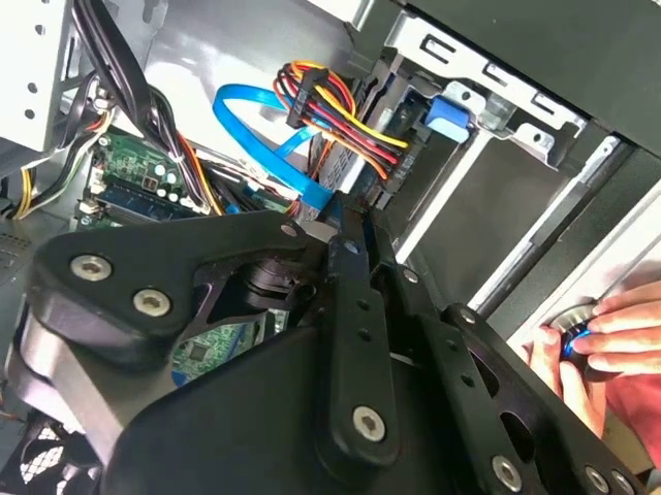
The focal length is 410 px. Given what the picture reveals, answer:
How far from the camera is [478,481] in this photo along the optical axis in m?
0.061

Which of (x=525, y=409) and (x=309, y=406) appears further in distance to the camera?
(x=525, y=409)

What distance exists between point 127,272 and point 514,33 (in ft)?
0.441

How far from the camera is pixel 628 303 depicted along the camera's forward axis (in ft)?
1.245

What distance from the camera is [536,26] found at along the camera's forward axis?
0.131m

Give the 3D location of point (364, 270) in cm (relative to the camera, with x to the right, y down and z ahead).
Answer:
(0.9, 0.7, 10.9)

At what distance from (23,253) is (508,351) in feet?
1.071

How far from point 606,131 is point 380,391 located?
14.4 cm

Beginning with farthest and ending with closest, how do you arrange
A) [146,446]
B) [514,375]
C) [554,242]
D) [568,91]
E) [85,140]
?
1. [85,140]
2. [554,242]
3. [568,91]
4. [514,375]
5. [146,446]

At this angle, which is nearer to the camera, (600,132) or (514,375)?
(514,375)

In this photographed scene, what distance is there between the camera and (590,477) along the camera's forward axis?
0.076 m

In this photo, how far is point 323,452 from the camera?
0.197 feet

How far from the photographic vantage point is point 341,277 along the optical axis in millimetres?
97

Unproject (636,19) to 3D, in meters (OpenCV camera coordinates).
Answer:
(0.099, -0.073, 0.131)

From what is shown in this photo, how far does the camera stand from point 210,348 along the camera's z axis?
40.8cm

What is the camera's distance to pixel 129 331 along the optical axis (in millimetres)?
63

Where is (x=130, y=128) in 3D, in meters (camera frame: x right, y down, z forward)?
(-0.147, -0.087, 0.302)

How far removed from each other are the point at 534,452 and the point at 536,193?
0.472 ft

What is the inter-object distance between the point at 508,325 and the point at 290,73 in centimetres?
15.2

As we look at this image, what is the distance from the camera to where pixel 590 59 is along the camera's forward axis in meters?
0.136

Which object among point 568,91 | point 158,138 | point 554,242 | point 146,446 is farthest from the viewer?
point 158,138

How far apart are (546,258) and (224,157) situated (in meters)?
0.239
